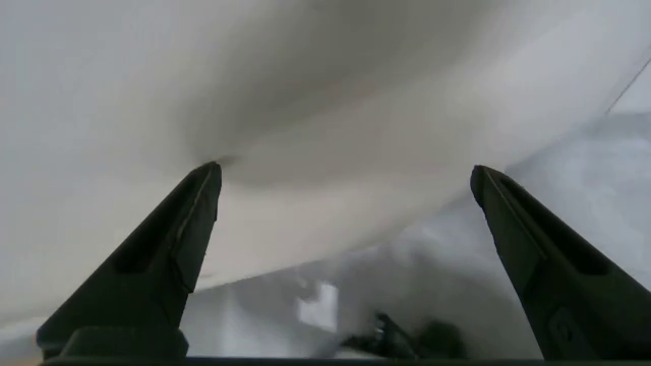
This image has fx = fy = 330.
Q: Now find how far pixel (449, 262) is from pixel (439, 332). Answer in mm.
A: 133 millimeters
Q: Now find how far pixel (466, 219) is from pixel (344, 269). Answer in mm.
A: 300 millimeters
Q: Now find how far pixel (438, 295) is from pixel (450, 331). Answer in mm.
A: 66 millimeters
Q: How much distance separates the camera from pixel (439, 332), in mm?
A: 626 millimeters
